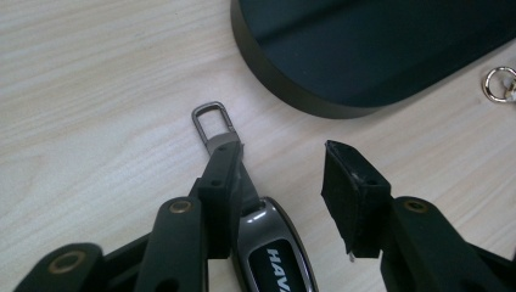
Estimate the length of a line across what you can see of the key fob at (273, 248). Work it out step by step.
Actual size ≈ 3.9 cm
Edges: (233, 262), (299, 240)
Size in pixels = √((299 - 233)² + (262 - 240)²) = 70 px
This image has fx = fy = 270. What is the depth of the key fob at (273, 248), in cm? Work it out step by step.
Distance = focal length · actual size / size in pixels = 270 · 3.9 / 70 = 15.0 cm
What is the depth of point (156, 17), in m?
0.172
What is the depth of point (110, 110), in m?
0.157
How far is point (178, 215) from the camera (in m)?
0.063
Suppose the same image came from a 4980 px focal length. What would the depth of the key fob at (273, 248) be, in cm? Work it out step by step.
Distance = focal length · actual size / size in pixels = 4980 · 3.9 / 70 = 277.5 cm
